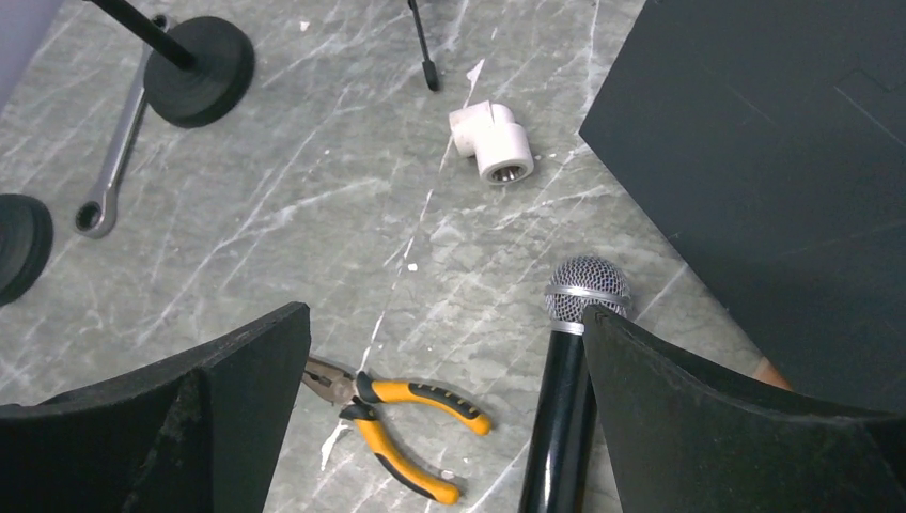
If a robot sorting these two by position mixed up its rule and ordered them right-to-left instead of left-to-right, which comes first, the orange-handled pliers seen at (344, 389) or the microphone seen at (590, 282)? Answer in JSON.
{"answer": "the microphone"}
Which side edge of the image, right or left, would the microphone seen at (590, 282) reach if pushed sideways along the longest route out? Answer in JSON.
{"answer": "left"}
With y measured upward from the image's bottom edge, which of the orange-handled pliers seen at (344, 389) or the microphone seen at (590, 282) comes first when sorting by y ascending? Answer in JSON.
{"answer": "the orange-handled pliers"}
